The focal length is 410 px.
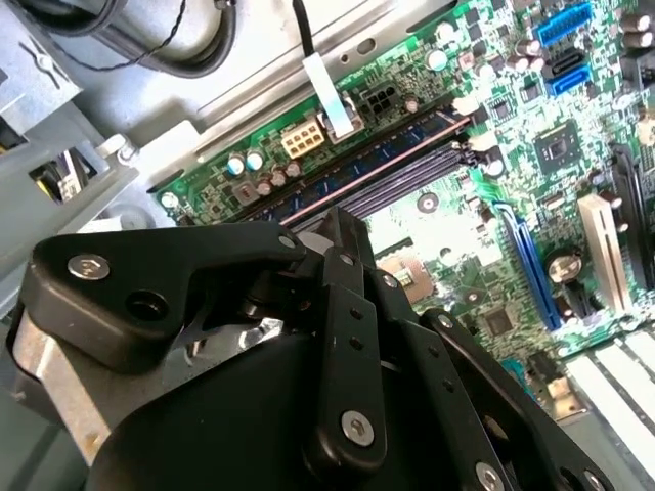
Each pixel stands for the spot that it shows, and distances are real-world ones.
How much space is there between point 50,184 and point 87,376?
0.16 m

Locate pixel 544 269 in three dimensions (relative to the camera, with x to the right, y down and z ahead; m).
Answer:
(0.133, 0.015, 0.245)

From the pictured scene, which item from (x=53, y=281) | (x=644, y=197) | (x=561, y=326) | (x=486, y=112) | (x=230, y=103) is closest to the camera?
(x=53, y=281)

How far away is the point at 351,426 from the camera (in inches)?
2.45

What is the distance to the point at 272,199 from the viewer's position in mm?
208

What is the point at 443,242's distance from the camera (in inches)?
9.31

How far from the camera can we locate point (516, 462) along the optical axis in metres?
0.09

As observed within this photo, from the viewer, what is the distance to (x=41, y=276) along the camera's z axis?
0.205 ft

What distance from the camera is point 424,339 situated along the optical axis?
9.4 cm

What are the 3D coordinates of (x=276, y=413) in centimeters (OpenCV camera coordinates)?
(-0.8, 2.8, 6.7)

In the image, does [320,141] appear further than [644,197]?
No

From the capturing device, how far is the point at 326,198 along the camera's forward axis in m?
0.18

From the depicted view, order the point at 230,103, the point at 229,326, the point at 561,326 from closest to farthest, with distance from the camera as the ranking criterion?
the point at 229,326, the point at 230,103, the point at 561,326

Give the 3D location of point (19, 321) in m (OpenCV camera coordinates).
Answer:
(-0.052, 0.013, 0.068)

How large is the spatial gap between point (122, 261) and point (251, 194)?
136 mm

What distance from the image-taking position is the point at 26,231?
13.8 centimetres

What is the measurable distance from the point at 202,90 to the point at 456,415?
7.42 inches

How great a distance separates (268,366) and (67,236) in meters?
0.04

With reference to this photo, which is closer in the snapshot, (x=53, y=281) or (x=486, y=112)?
(x=53, y=281)

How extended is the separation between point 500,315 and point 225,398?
0.787 ft

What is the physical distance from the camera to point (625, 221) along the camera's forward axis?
0.23 m

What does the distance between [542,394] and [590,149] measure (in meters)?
0.16

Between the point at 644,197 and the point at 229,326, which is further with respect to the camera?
the point at 644,197
